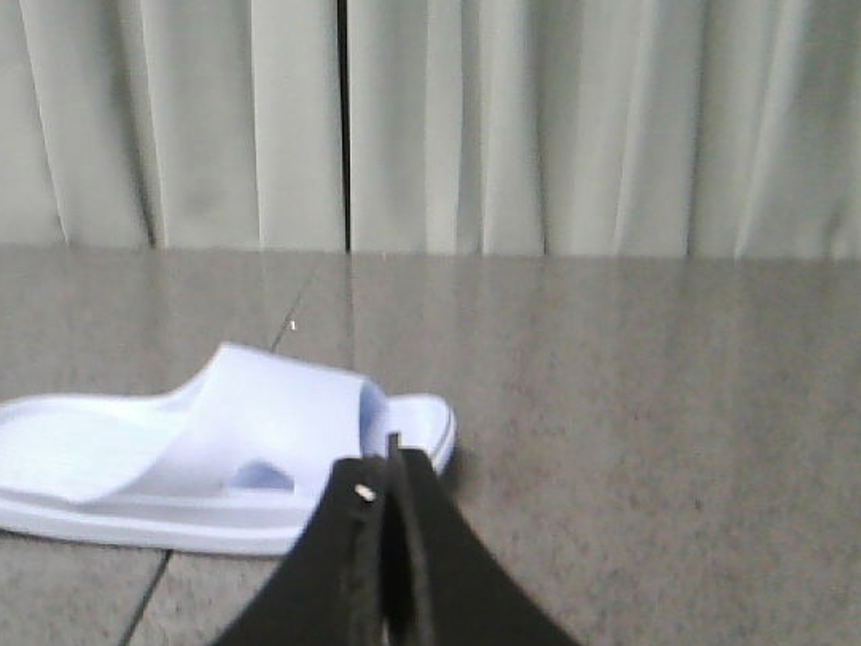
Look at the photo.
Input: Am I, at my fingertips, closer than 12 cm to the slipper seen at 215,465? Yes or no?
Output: No.
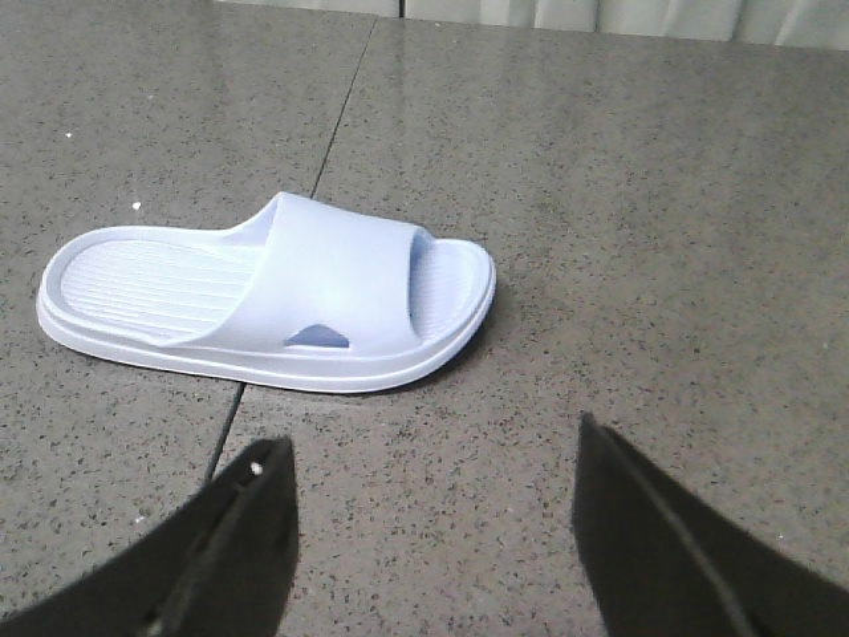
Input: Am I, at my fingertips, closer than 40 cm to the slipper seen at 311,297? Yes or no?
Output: Yes.
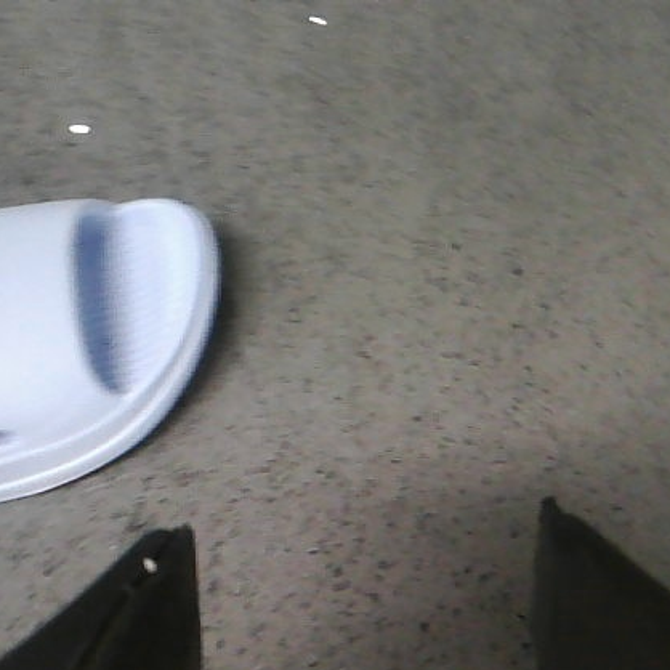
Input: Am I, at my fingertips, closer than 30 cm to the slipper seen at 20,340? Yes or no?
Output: Yes.
